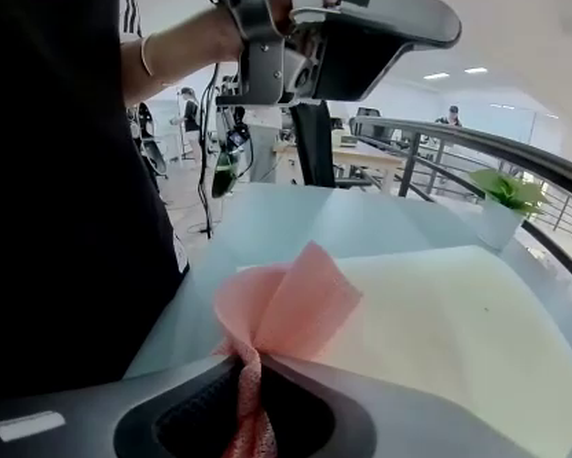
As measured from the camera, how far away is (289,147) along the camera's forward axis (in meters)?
1.237

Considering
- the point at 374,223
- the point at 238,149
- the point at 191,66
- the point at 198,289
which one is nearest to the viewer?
the point at 191,66

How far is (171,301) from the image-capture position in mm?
194

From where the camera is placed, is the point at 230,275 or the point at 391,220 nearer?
the point at 230,275

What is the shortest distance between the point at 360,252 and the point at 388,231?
0.365 ft

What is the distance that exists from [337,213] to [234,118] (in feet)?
3.321

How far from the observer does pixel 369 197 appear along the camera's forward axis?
555 millimetres

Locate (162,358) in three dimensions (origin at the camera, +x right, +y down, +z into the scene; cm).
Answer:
(-10.2, 11.1, 13.8)

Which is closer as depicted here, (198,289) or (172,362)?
(172,362)

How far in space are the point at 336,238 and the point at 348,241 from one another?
0.067 ft

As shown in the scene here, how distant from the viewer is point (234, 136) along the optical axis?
1.160 meters

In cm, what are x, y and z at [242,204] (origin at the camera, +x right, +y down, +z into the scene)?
(-9.3, -5.5, 44.5)

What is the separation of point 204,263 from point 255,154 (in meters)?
1.094

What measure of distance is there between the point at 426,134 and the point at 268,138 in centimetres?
95.2

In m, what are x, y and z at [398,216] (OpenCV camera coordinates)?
(0.254, -0.031, 0.460)

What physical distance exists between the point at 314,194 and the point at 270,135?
2.737ft

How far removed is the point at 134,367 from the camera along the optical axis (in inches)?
4.91

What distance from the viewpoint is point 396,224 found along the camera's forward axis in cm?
42.0

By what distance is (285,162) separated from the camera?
127.5 centimetres

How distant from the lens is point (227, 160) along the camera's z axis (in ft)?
4.046

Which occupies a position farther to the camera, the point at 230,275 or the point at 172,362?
the point at 230,275

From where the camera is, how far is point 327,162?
1.805 ft

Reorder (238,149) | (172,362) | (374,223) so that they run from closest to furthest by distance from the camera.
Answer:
(172,362) → (374,223) → (238,149)
